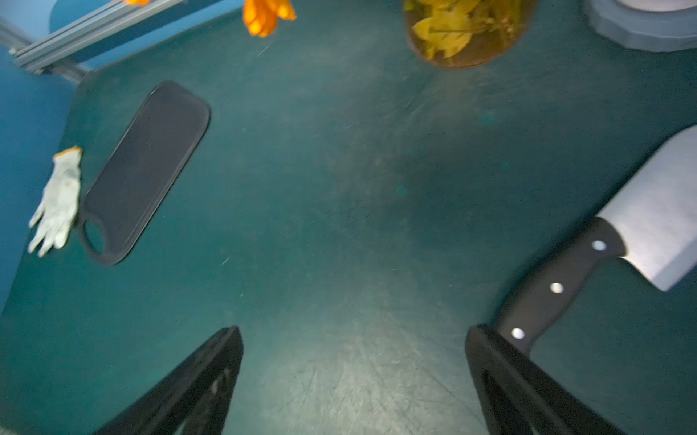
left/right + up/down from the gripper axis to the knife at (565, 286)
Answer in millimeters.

right 180 millimeters and down 57 millimeters

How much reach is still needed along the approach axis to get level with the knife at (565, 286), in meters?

about 0.099 meters

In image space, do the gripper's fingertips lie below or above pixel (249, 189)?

below

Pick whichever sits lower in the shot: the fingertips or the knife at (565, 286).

the fingertips

